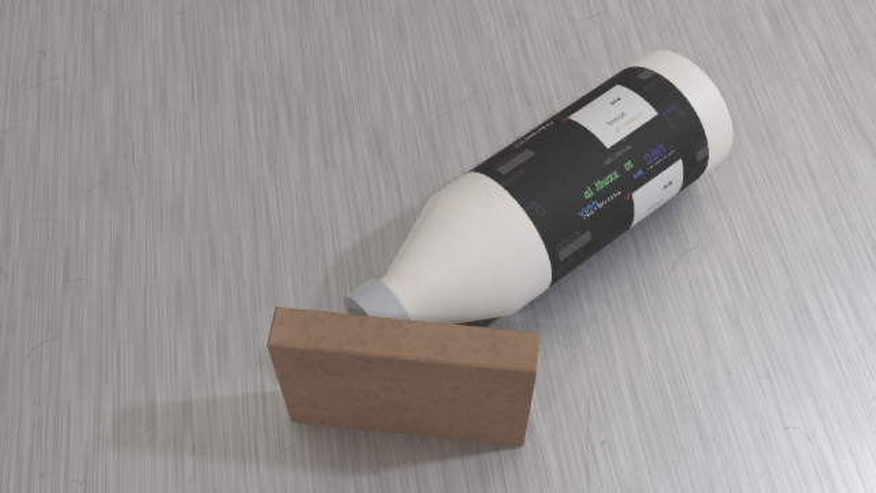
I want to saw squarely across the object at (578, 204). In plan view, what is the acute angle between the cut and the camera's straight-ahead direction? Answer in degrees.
39

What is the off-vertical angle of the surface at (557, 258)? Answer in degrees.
20

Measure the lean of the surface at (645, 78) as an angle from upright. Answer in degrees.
72

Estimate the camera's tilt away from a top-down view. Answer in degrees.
32

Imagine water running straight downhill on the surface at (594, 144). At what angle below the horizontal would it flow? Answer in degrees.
8

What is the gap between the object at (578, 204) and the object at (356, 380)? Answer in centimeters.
0.5

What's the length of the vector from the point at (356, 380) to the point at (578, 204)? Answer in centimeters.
11.3

